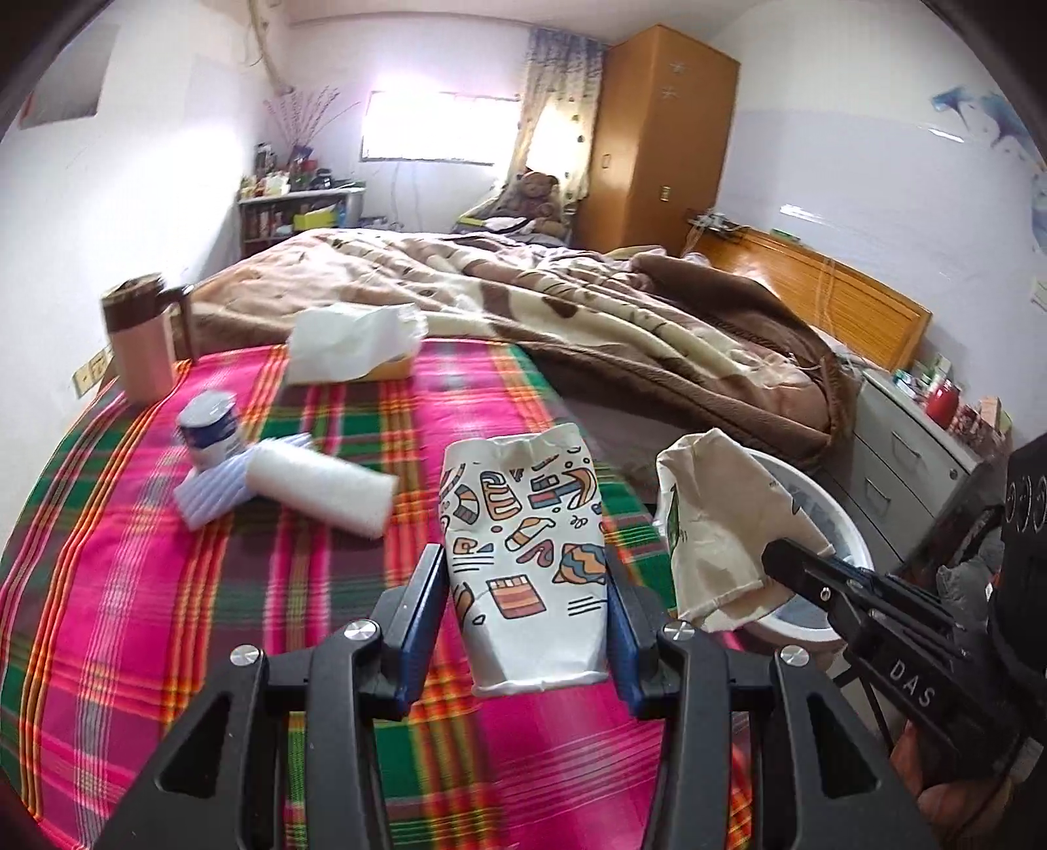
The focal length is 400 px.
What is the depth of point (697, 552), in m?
0.16
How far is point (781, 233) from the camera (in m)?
1.34
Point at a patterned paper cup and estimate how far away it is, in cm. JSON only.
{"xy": [523, 563], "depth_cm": 10.4}
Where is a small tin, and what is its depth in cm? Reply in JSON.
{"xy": [208, 428], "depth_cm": 21.7}
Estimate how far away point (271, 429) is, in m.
0.31
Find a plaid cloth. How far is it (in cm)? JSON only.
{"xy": [195, 621], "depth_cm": 16.2}
